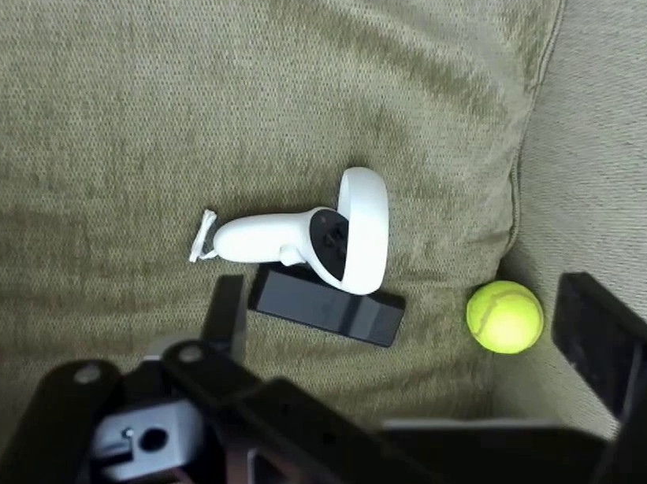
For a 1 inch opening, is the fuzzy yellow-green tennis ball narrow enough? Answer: no
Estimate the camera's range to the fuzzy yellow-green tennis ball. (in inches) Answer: 19 inches
